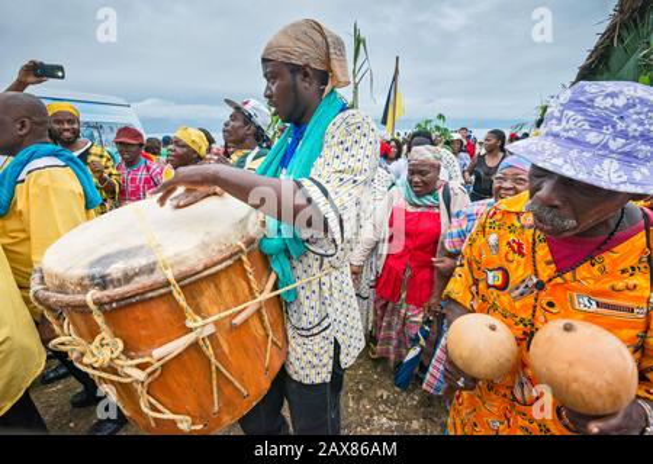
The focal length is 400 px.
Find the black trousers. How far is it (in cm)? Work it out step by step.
Position in the image: (301, 405)
Opposite edges: (241, 427), (341, 390)
Apparent span = √((341 − 241)² + (427 − 390)²) = 107 px
Real span ≈ 41.0 cm
Depth = focal length × real span / apparent span = 400 × 41.0 / 107 = 153.3 cm
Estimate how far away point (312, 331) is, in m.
1.440
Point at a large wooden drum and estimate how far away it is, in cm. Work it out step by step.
Position in the image: (169, 312)
Opposite edges: (70, 234), (264, 390)
Apparent span = √((264 − 70)² + (390 − 234)²) = 249 px
Real span ≈ 72.8 cm
Depth = focal length × real span / apparent span = 400 × 72.8 / 249 = 116.9 cm
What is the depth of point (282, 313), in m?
1.471
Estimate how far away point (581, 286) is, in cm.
106.6
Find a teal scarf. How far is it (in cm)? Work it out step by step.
Position in the image: (296, 170)
Opposite edges: (282, 296), (331, 92)
Apparent span = √((331 − 282)² + (296 − 92)²) = 210 px
Real span ≈ 69.6 cm
Depth = focal length × real span / apparent span = 400 × 69.6 / 210 = 132.6 cm
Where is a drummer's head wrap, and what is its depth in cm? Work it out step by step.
Position in the image: (311, 51)
Opposite edges: (276, 35), (348, 71)
Apparent span = √((348 − 276)² + (71 − 35)²) = 80 px
Real span ≈ 26.4 cm
Depth = focal length × real span / apparent span = 400 × 26.4 / 80 = 132.0 cm
